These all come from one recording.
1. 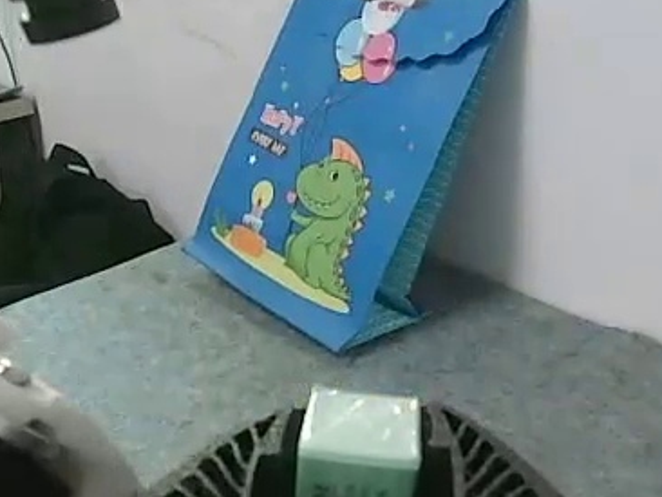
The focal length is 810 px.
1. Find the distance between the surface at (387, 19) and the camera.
567 mm
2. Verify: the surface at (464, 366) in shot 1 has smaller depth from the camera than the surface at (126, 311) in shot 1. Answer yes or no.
yes
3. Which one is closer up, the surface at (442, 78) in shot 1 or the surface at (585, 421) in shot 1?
the surface at (585, 421) in shot 1
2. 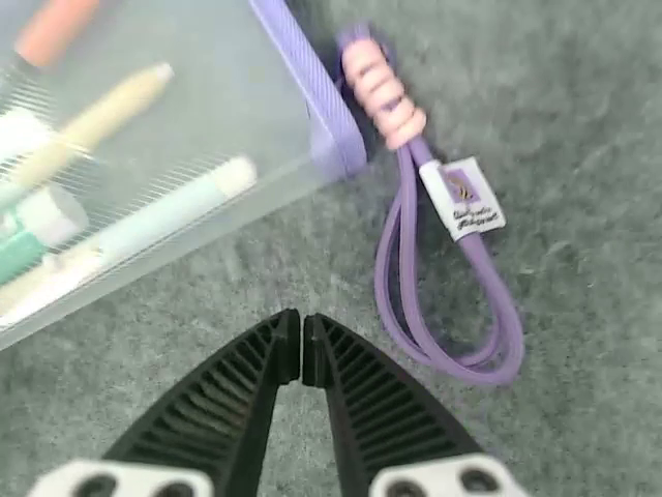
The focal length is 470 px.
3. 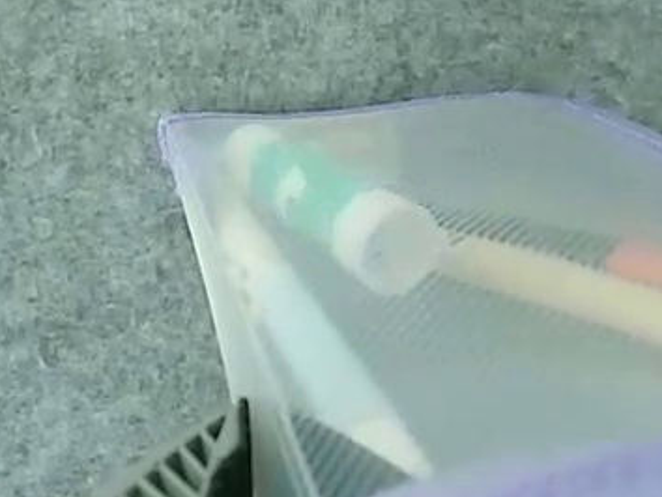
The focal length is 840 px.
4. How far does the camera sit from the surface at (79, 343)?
260 mm
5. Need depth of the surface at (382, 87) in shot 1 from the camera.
556 mm
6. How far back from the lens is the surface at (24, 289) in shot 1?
903 mm
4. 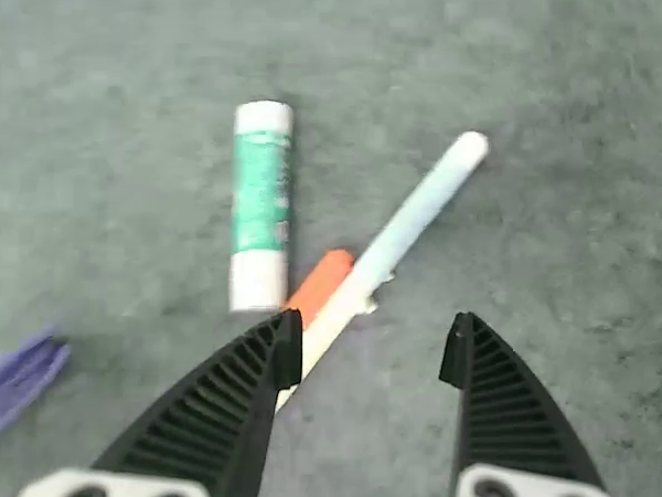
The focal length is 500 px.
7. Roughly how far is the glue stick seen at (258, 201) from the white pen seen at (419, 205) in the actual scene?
64 mm
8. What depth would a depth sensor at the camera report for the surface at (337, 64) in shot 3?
282 mm
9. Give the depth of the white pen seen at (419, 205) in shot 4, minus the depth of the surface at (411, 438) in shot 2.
105 mm
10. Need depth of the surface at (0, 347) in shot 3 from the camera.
257 mm
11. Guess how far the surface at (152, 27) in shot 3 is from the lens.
276 mm
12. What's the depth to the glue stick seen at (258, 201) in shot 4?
200 mm
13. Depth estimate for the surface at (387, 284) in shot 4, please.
200 mm
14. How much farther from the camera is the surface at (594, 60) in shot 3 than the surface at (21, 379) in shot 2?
114 mm
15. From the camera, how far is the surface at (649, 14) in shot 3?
297 mm
